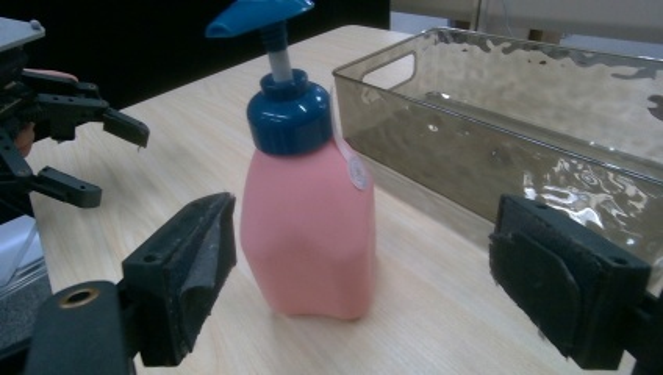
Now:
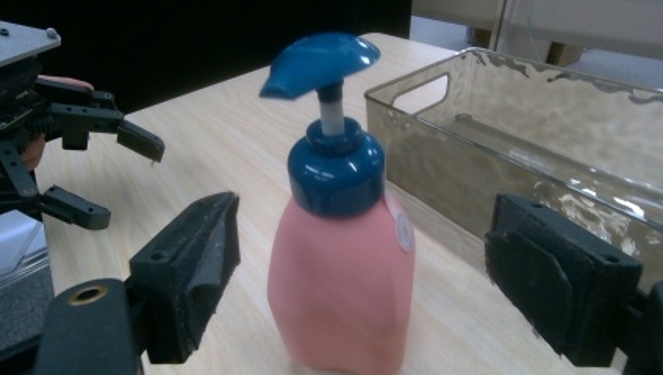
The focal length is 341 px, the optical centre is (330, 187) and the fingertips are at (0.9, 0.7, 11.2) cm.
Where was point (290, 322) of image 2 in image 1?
[262, 263]
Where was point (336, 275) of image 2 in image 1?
[296, 210]
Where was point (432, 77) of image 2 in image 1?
[398, 55]
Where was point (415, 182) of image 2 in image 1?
[385, 152]
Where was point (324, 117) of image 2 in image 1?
[273, 66]
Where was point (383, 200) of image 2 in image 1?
[334, 142]
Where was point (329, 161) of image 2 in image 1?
[281, 104]
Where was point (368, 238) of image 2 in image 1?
[321, 175]
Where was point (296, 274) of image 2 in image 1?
[262, 213]
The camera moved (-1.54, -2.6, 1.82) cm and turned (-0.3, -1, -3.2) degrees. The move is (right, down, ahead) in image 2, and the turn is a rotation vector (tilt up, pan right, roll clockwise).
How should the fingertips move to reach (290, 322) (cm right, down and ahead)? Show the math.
Match in image 1: (262, 263)
Lens distortion: small
With the camera's turn undone = (262, 263) rotated by (0.3, 1, 3.2) degrees = (264, 257)
Disparity in y = 257 - 322 = -65 px
Pixels from centre = 257 - 187 = 70 px
Depth = (focal length * move down - pixels from centre * move ahead) / disparity = (341 * (-2.6) - 70 * 1.82) / (-65) = (-886.6 - 127.4) / (-65) = -1014 / (-65) = 15.6 cm
Right of the camera = (x - centre x) * depth / focal length = (290 - 330) * 15.6 / 341 = -1.8 cm
Down from the camera = (y - centre y) * depth / focal length = (322 - 187) * 15.6 / 341 = 6.2 cm
Offset = (right, down, depth) - fingertips = (-1.8, 6.2, 15.6) - (0.9, 0.7, 11.2) = (-2.7, 5.5, 4.4) cm
If I closed now, would that point be between the fingertips? no
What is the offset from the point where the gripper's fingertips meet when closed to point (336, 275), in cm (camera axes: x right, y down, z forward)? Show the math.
Match in image 1: (296, 210)
Lens distortion: small
With the camera's turn undone = (296, 210) rotated by (0.3, 1, 3.2) degrees = (301, 206)
Disparity in y = 206 - 275 = -69 px
Pixels from centre = 206 - 187 = 19 px
Depth = (focal length * move down - pixels from centre * move ahead) / disparity = (341 * (-2.6) - 19 * 1.82) / (-69) = (-886.6 - 34.58) / (-69) = -921.18 / (-69) = 13.4 cm
Right of the camera = (x - centre x) * depth / focal length = (336 - 330) * 13.4 / 341 = 0.2 cm
Down from the camera = (y - centre y) * depth / focal length = (275 - 187) * 13.4 / 341 = 3.5 cm
Offset = (right, down, depth) - fingertips = (0.2, 3.5, 13.4) - (0.9, 0.7, 11.2) = (-0.7, 2.8, 2.2) cm
If I closed now, would that point be between the fingertips? no
